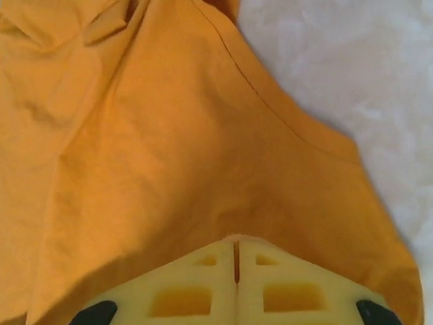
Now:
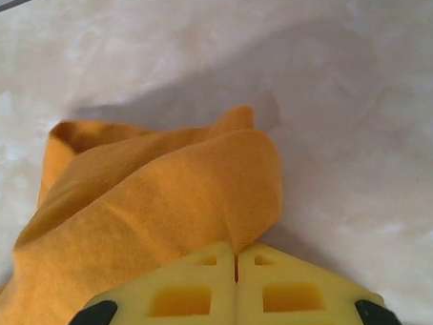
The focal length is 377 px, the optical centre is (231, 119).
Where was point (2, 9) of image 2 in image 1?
out of view
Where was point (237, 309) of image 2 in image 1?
on the gripper
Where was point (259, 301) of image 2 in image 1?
on the gripper
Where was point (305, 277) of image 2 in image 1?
on the gripper
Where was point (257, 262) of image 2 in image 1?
on the gripper
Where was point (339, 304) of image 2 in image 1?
on the gripper
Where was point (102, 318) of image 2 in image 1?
on the gripper
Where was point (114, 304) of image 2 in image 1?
on the gripper
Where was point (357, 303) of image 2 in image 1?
on the gripper
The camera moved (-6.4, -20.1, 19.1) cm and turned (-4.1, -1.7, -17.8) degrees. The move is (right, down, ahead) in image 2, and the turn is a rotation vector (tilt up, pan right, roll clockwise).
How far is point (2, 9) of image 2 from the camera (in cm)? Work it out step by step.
Same point in image 1: out of view, so can't triangulate
Estimated depth ≈ 20.7 cm
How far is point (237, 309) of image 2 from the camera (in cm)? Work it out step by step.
Same point in image 1: it moves with the camera, so can't triangulate
Estimated depth ≈ 6.1 cm
